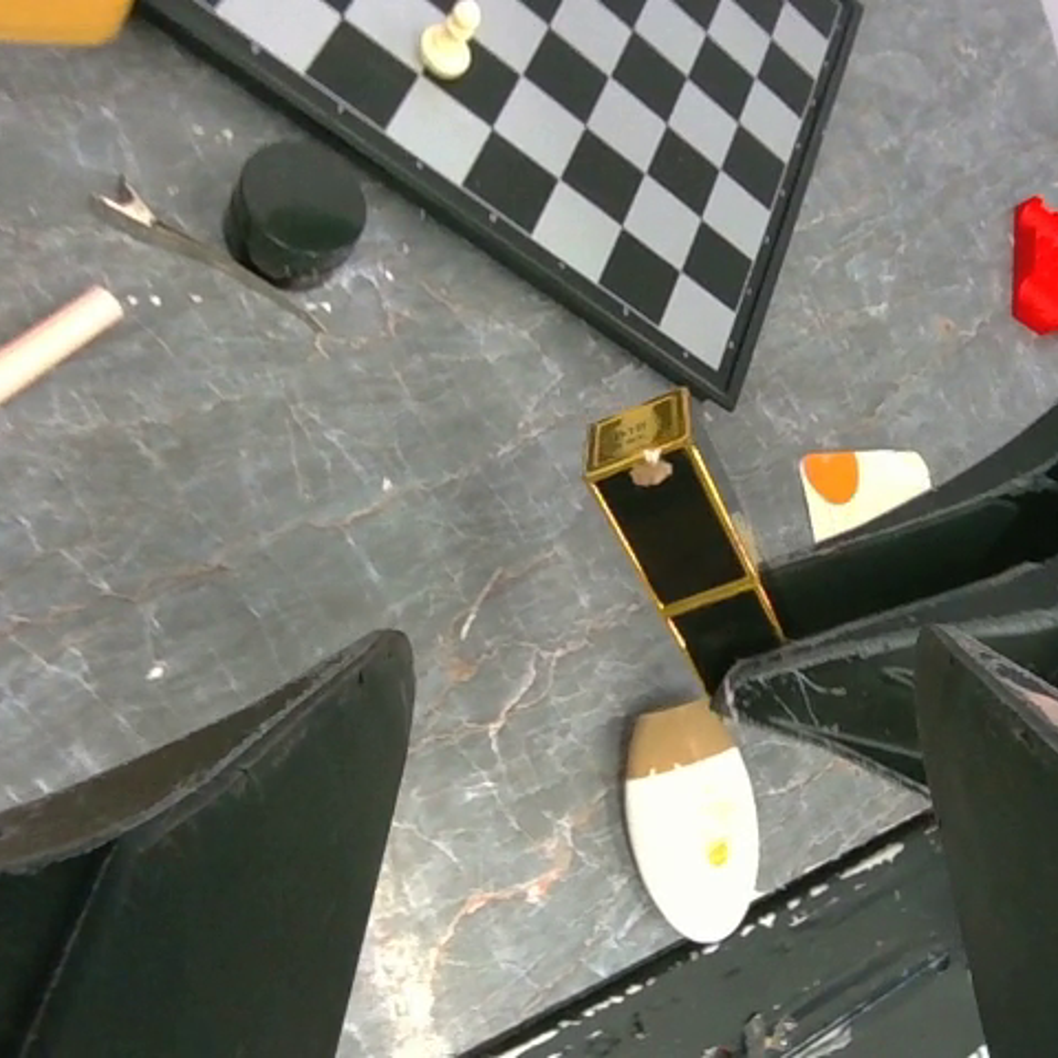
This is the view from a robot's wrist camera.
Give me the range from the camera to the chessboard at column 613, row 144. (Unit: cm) About 44.9 cm.
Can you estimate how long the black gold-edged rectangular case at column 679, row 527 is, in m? About 0.060 m.
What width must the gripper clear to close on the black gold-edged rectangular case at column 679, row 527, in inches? About 0.9 in.
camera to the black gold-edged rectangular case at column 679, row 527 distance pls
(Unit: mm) About 189 mm.
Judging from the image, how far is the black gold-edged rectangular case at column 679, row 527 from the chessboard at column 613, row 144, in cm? About 31.8 cm.
